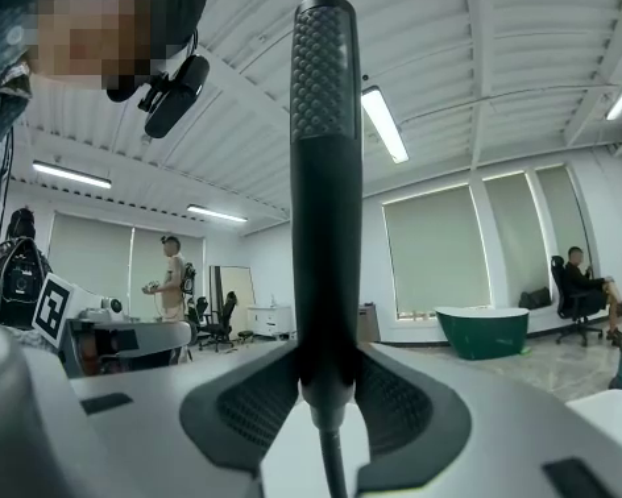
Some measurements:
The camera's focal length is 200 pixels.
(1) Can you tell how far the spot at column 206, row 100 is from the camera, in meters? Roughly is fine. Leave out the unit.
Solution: 1.65
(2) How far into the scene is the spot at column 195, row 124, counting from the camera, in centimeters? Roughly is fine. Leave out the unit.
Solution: 193
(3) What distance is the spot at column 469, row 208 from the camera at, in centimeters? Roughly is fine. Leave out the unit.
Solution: 282
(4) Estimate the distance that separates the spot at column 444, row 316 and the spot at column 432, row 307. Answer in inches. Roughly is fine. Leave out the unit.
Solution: 34
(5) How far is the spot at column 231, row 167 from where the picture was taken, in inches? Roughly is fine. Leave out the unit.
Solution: 113
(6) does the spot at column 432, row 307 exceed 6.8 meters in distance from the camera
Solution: No
